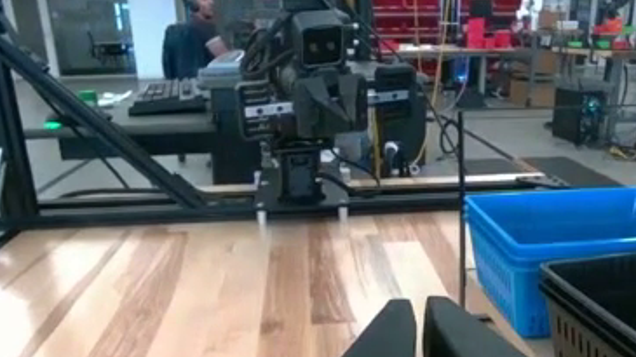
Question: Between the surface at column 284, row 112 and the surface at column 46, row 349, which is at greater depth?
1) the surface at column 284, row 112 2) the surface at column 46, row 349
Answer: 1) the surface at column 284, row 112

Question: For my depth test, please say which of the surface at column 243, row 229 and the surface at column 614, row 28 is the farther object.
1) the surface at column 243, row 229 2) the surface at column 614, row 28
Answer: 2) the surface at column 614, row 28

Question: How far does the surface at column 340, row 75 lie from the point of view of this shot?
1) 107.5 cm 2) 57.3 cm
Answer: 2) 57.3 cm

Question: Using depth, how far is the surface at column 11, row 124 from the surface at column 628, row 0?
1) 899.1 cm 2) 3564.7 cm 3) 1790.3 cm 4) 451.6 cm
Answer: 4) 451.6 cm

